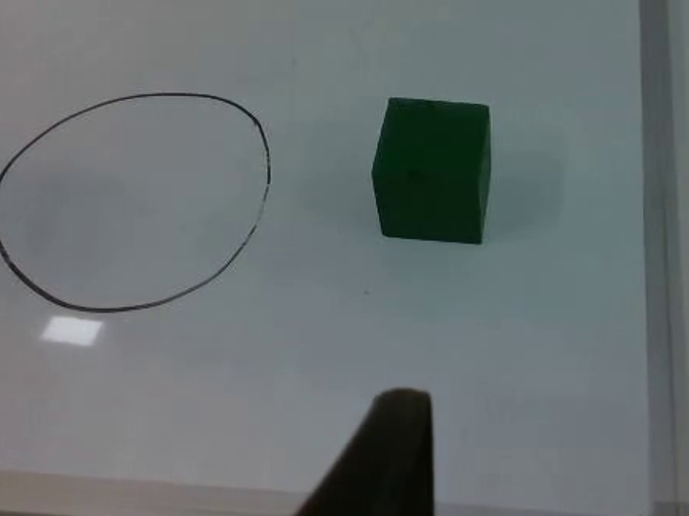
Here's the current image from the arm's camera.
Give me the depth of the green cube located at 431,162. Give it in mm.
It's 435 mm away.

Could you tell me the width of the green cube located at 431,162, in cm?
Maybe 5.4 cm.

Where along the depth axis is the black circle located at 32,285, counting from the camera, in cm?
Its depth is about 46.8 cm.

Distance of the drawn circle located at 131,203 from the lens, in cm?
49.8 cm.

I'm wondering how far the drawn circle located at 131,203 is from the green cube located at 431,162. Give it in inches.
Just about 6.7 in.

